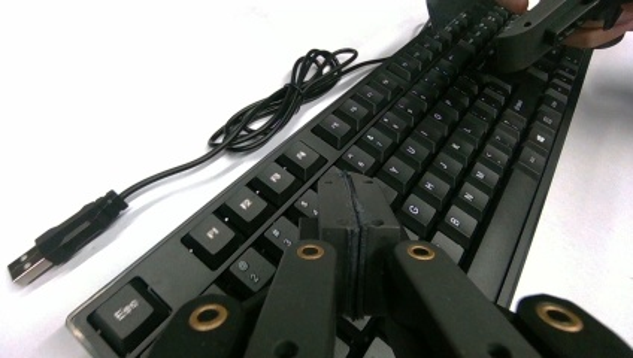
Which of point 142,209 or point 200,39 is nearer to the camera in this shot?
point 142,209

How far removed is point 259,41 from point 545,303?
0.248 meters

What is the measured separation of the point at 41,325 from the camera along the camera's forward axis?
4.71 inches

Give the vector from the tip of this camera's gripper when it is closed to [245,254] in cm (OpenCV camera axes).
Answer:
(-3.7, 2.2, 1.3)

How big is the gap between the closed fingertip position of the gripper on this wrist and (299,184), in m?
0.044

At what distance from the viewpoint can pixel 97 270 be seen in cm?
13.4

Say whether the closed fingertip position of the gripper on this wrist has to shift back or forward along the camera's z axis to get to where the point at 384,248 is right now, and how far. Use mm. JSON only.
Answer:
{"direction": "back", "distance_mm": 36}

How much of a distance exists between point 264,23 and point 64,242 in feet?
0.707

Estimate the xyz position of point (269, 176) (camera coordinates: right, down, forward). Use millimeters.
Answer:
(-22, -1, 149)

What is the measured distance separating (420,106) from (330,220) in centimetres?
14.5

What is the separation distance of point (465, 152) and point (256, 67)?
150 mm

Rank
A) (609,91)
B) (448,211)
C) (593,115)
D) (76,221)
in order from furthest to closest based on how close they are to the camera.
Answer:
(609,91)
(593,115)
(448,211)
(76,221)

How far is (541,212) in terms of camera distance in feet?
0.573

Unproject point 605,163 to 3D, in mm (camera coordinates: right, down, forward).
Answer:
(206, -11, 229)

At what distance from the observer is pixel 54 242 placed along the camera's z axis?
128mm

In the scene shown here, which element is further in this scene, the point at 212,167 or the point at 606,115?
the point at 606,115

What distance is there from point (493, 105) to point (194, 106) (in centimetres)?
19.5

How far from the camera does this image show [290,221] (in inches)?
5.44

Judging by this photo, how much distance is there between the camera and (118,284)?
114 mm

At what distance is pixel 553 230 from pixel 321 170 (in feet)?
0.461

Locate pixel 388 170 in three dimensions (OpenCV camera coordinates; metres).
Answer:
(0.037, -0.004, 0.165)

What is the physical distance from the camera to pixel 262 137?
18.4 centimetres

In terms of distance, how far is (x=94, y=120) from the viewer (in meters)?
0.180

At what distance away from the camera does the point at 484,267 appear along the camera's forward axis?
0.472 ft

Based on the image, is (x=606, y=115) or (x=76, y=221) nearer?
(x=76, y=221)

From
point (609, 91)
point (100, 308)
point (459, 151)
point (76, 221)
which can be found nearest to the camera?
point (100, 308)

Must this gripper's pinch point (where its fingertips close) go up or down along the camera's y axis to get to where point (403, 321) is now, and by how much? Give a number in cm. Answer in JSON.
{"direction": "down", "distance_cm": 2.2}
